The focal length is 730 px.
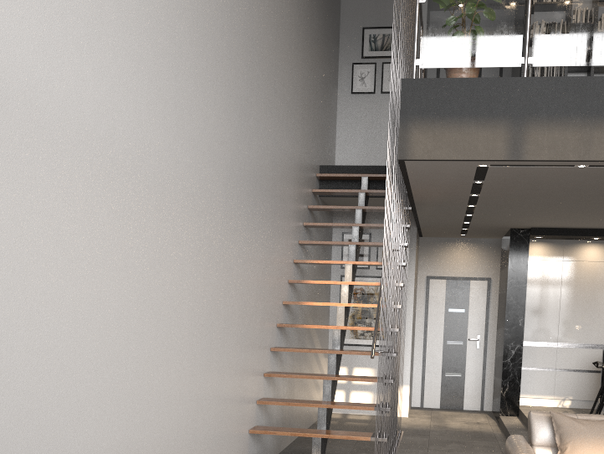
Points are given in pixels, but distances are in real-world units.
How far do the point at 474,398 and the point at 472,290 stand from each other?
5.48 ft

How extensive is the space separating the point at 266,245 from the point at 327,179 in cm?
285

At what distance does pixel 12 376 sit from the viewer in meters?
2.71

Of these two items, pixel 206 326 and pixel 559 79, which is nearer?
pixel 206 326

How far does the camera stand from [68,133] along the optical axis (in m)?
3.22

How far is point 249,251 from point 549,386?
18.8 ft

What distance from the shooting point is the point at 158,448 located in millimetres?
4071

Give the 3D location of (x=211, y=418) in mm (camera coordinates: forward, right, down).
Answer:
(5033, -645, 1331)

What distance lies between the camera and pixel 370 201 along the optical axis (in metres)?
9.58

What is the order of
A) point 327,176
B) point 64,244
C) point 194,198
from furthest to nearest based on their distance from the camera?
point 327,176 → point 194,198 → point 64,244

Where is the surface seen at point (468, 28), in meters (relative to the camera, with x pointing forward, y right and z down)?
(5.91, 1.26, -1.46)

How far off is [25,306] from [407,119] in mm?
3711

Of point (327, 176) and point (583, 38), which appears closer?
point (583, 38)

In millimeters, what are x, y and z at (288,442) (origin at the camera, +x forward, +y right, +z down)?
(7645, -156, 2297)

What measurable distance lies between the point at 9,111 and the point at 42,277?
0.62 metres

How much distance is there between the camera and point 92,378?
3327mm

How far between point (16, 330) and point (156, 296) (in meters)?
1.38

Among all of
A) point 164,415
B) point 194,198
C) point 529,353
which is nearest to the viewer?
point 164,415

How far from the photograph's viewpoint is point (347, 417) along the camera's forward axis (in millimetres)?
9832

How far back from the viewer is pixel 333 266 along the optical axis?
10.5 m

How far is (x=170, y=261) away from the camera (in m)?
4.33

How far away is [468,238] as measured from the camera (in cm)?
1135

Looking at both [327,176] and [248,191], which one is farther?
[327,176]
